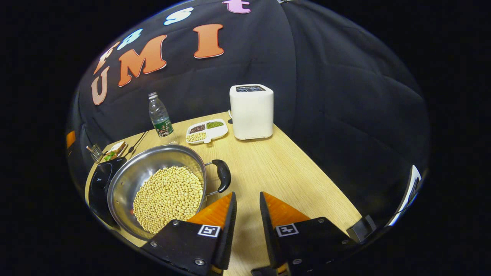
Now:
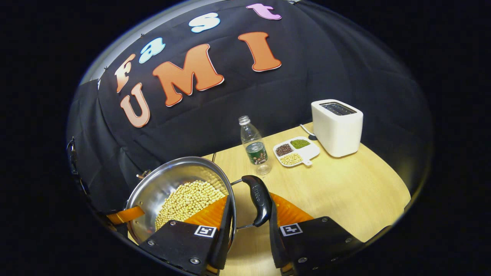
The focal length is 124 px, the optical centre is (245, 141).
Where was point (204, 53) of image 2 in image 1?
[159, 42]
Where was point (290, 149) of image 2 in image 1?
[203, 129]
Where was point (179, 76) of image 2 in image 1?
[134, 61]
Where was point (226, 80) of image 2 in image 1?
[168, 65]
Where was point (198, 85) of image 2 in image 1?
[145, 69]
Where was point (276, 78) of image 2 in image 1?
[215, 64]
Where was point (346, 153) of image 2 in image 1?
[252, 136]
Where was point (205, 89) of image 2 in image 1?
[149, 72]
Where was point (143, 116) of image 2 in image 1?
[101, 95]
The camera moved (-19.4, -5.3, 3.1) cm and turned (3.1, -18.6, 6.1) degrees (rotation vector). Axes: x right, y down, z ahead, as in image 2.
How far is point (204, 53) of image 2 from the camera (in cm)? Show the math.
In image 1: (159, 42)
Lens distortion: too large to triangulate
Depth ≈ 44.3 cm
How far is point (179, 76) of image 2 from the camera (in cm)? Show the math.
In image 1: (134, 61)
Lens distortion: too large to triangulate
Depth ≈ 48.6 cm
